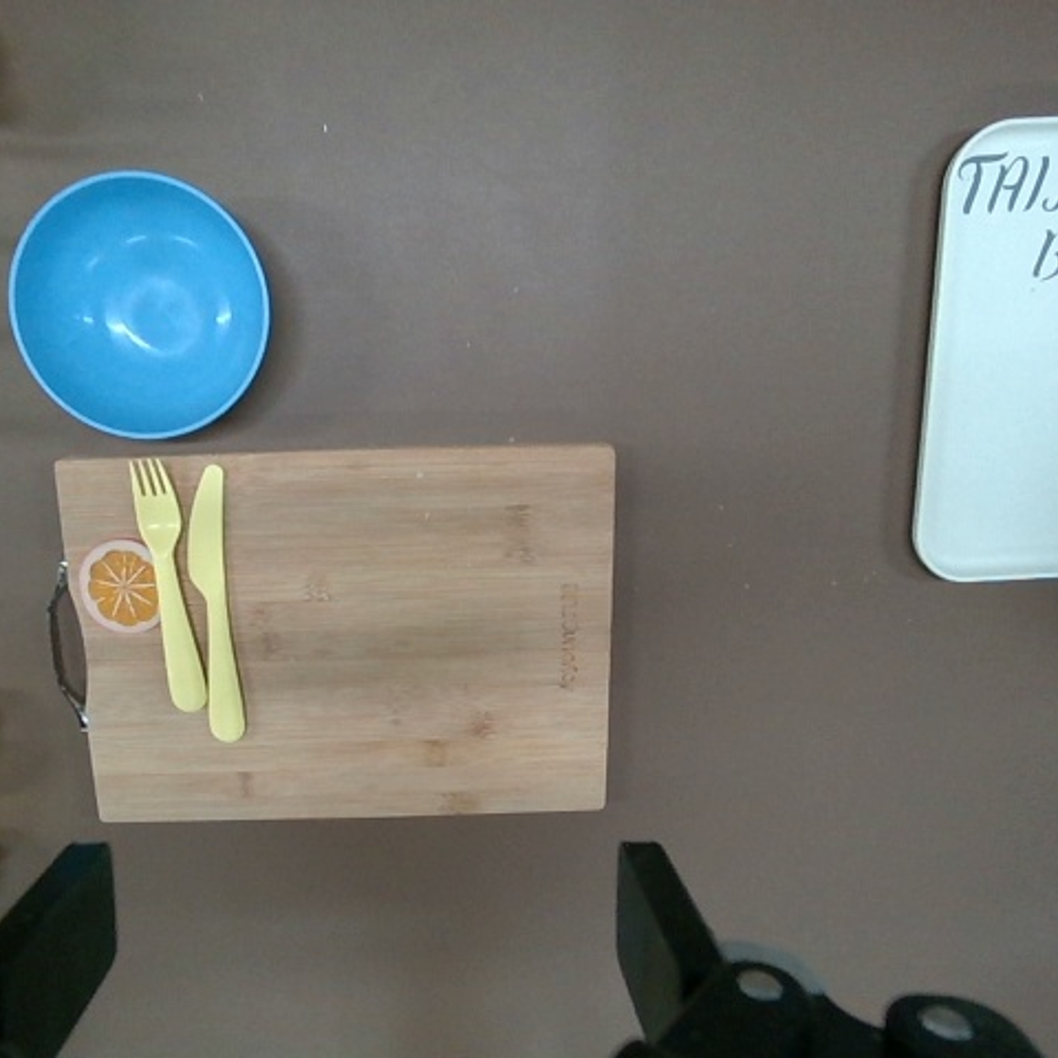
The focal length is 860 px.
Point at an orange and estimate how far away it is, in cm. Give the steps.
Position in the image: (117, 571)
Opposite edges: (119, 541), (119, 631)
Size in the image = 631 - 541 = 90 px
Physical size ≈ 5.6 cm
Distance from the camera = focal length · physical size / size in the image = 860 · 5.6 / 90 = 53.5 cm
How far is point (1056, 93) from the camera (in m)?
0.47
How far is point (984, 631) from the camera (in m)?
0.54
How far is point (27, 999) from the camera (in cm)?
11.8
